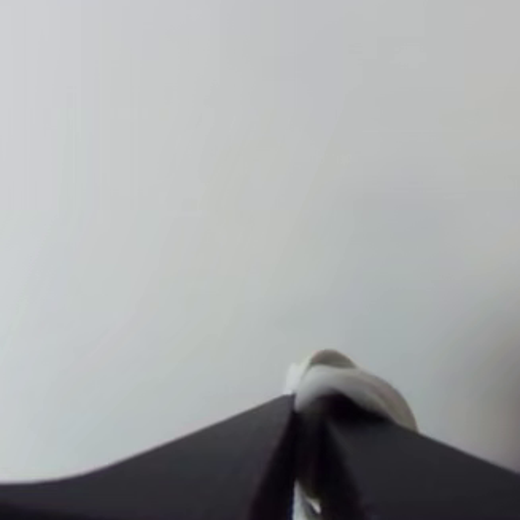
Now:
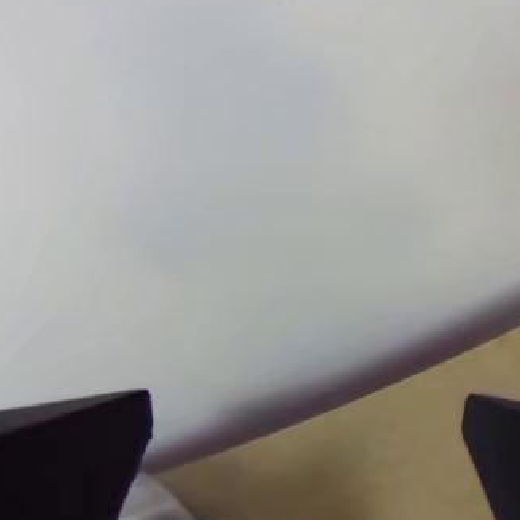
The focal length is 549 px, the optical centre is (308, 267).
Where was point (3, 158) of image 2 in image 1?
[485, 256]
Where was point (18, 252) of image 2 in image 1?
[465, 323]
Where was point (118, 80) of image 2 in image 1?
out of view
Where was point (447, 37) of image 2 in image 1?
out of view
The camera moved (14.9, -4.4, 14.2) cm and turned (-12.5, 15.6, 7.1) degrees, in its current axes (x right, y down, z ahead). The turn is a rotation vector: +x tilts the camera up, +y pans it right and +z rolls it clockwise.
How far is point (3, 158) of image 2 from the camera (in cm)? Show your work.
Match in image 1: (485, 256)
Lens distortion: too large to triangulate
Depth ~ 21.3 cm
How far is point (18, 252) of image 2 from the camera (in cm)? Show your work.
Match in image 1: (465, 323)
Lens distortion: too large to triangulate
Depth ~ 24.4 cm
